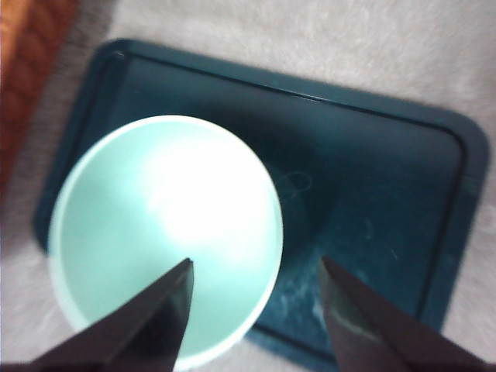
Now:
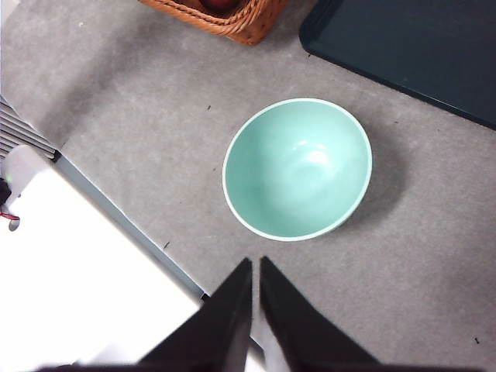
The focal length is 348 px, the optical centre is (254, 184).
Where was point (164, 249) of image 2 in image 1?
out of view
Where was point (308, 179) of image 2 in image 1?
out of view
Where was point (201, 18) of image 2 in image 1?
out of view
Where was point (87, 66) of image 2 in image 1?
out of view
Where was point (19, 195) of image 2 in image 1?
out of view
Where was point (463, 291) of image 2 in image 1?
out of view
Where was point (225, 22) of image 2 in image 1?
out of view
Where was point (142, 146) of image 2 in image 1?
out of view
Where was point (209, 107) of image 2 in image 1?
out of view
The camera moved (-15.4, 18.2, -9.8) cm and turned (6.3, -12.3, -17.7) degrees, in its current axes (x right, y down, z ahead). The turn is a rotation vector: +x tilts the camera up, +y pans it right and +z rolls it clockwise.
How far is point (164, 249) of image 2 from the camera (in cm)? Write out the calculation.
Same point in image 1: out of view, so can't triangulate
Depth ≈ 35.4 cm
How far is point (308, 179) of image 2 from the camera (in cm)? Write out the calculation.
Same point in image 1: out of view, so can't triangulate
Depth ≈ 32.3 cm
